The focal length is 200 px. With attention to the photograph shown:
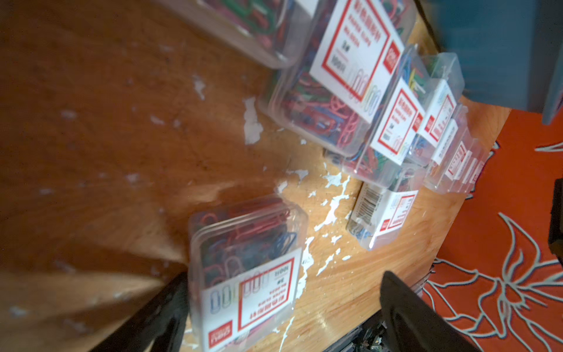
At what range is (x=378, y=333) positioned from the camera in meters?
0.374

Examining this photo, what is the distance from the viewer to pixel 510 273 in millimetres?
483

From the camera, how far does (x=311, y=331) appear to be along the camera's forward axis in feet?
0.672

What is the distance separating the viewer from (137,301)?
0.276 ft

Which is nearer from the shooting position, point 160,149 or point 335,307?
point 160,149

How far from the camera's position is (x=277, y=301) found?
10.4 cm

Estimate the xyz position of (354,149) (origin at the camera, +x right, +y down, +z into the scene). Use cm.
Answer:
(3.4, -0.9, 9.6)

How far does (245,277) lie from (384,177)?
0.098 metres

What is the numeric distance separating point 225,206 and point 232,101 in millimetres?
44

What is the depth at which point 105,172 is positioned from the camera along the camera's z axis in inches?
2.47

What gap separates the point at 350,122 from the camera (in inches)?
3.41

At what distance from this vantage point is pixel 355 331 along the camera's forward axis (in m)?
0.315

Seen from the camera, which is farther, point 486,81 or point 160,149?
point 486,81

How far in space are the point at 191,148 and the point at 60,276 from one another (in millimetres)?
57

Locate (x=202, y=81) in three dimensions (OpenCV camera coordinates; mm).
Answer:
(-29, -29, 70)

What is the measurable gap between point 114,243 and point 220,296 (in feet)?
0.143

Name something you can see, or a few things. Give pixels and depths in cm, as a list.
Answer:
- table (92, 152): 5.9 cm

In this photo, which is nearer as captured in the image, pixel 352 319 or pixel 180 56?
pixel 180 56
